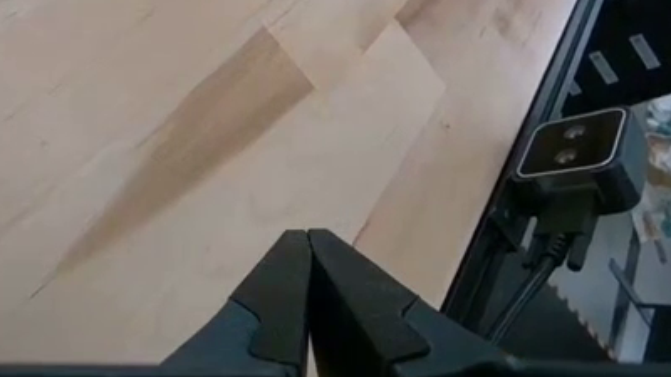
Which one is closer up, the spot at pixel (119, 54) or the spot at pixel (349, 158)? Going with the spot at pixel (119, 54).
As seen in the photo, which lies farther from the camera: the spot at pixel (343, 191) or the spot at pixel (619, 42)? The spot at pixel (619, 42) lies farther out.
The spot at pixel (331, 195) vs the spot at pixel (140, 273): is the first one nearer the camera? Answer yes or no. no
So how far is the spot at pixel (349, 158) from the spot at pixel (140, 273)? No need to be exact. Straight line: 10 cm.
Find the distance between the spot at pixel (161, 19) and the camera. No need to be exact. Its depth is about 18 cm.
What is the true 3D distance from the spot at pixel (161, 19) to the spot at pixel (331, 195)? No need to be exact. Approximately 9 cm.
